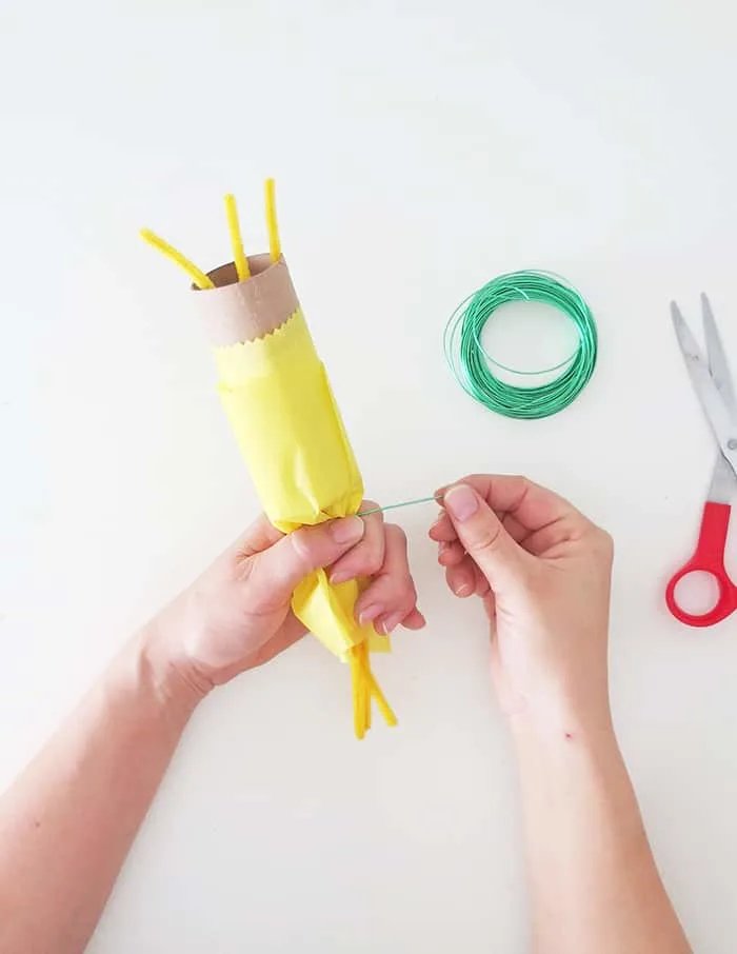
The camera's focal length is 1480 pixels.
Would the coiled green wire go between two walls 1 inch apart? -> no
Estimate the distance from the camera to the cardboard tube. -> 24.2 inches
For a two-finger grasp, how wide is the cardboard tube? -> 1.6 inches
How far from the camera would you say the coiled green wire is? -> 30.6 inches
